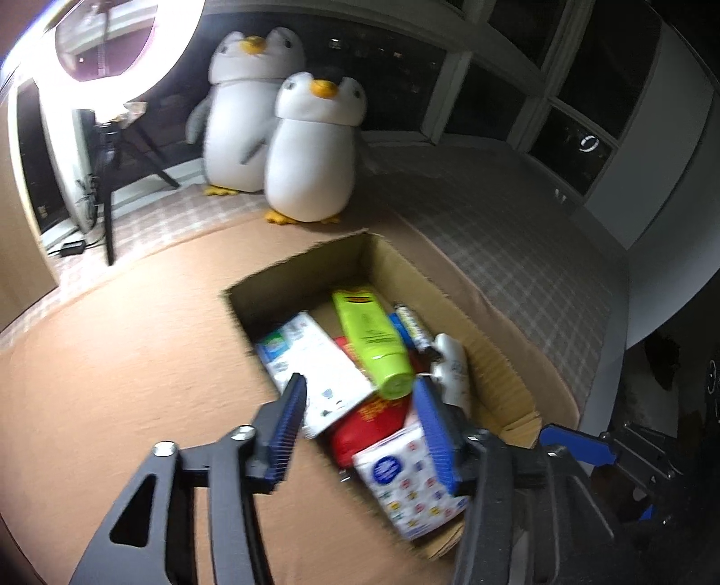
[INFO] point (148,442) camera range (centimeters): 17.0
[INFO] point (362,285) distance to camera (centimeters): 31.6
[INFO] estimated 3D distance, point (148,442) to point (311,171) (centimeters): 33.3
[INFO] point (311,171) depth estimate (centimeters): 29.3
